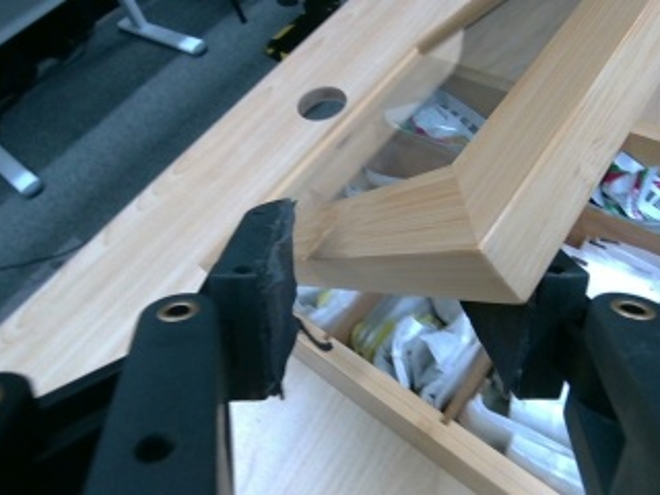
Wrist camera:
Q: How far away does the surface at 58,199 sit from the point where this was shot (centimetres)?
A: Approx. 147.1 centimetres
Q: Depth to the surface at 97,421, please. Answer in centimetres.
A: Approx. 6.7 centimetres
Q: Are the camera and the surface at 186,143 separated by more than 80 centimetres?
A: Yep
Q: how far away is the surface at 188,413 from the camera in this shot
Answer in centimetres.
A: Approx. 5.4 centimetres
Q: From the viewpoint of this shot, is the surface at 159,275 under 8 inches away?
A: Nope
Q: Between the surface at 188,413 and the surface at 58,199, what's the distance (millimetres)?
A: Approx. 1664 millimetres
